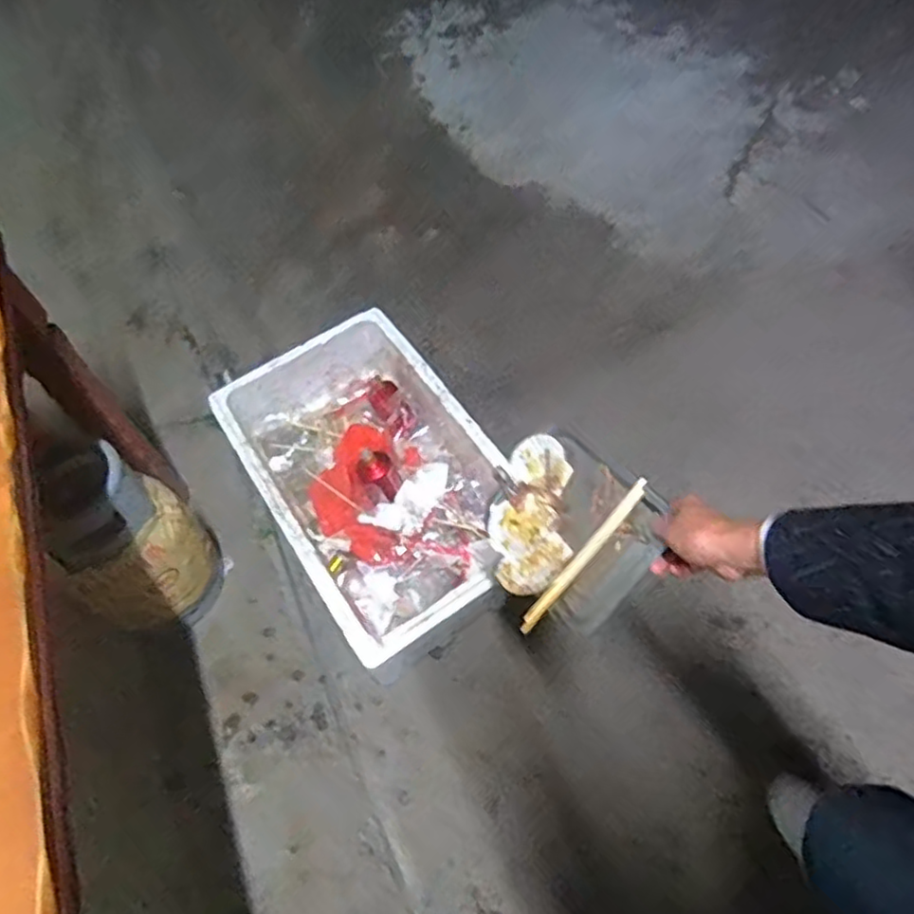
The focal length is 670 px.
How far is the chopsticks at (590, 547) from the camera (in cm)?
79.9
